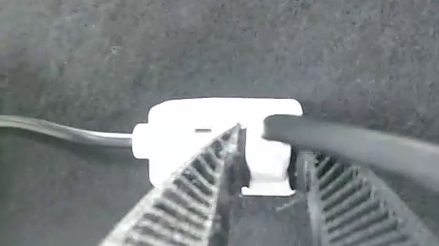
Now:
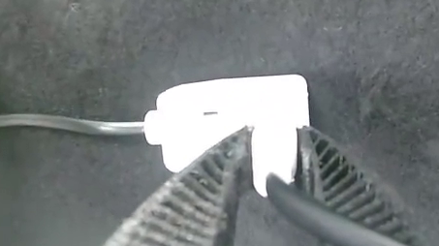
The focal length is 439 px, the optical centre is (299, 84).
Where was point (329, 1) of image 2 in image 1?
[362, 56]
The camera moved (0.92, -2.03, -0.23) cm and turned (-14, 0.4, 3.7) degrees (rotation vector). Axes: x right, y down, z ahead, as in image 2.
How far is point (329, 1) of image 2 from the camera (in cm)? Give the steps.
Same point in image 1: (362, 56)
Lens distortion: small
With the camera's turn undone = (362, 56) rotated by (14, -0.4, -3.7) degrees = (356, -60)
Disparity in y = -60 - 1 = -61 px
Pixels from centre = -60 - 84 = -144 px
Depth = (focal length × move down - pixels from centre × move ahead) / disparity = (439 × (-2.03) - (-144) × (-0.23)) / (-61) = (-891.17 - 33.12) / (-61) = -924.29 / (-61) = 15.2 cm
